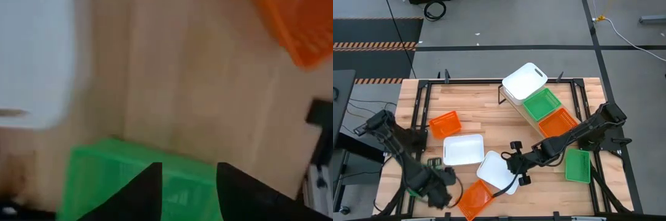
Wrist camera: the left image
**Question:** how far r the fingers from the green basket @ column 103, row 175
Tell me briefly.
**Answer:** From the end effector fingertips to the green basket @ column 103, row 175 it is 18.9 cm.

